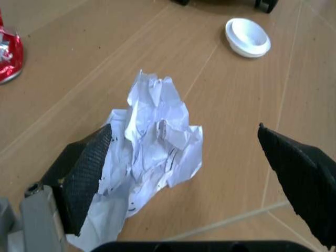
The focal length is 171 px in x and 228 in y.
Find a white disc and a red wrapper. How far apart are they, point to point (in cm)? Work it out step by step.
White disc: pixel (247, 38), depth ≈ 36.0 cm
Red wrapper: pixel (8, 57), depth ≈ 24.5 cm
Difference in the image plane ≈ 40.7 cm
Depth difference = 36.0 - 24.5 = 11.5 cm
Straight-line distance = √(difference in the image plane² + depth difference²) = √(40.7² + 11.5²) = 42.3 cm
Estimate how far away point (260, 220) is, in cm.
21.3
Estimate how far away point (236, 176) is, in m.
0.24
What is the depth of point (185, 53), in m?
0.33
